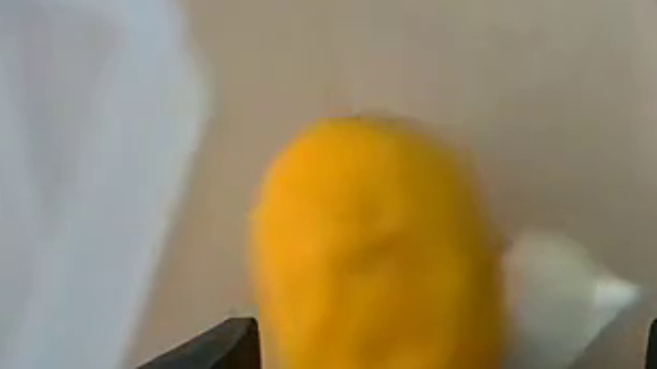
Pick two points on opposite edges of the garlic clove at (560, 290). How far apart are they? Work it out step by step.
Actual size ≈ 3.5 cm
Edges: (512, 360), (588, 252)
Apparent size = √((588 - 512)² + (360 - 252)²) = 132 px
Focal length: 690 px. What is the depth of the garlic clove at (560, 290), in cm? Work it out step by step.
Depth = focal length · actual size / apparent size = 690 · 3.5 / 132 = 18.3 cm
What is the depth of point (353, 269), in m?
0.13
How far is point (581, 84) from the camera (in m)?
0.19
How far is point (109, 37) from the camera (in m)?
0.19
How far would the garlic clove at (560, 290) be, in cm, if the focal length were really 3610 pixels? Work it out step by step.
Depth = focal length · actual size / apparent size = 3610 · 3.5 / 132 = 95.7 cm
